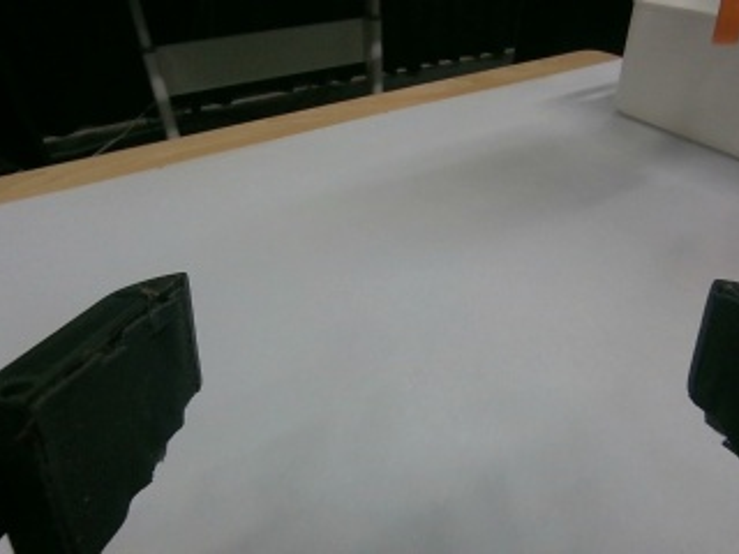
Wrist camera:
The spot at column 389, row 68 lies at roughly 240.8 cm from the camera.
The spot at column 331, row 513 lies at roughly 17.5 cm from the camera.
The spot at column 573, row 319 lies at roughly 24.5 cm from the camera.
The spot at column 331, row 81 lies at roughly 219.9 cm from the camera.
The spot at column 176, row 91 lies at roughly 161.0 cm from the camera.
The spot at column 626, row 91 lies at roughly 42.6 cm from the camera.
